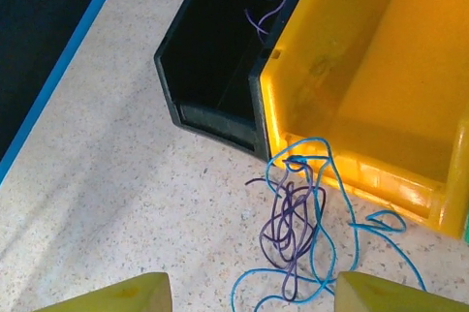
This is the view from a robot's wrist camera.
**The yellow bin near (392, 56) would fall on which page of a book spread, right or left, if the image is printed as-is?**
Right.

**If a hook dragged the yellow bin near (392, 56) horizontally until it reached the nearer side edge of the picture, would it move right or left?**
Right.

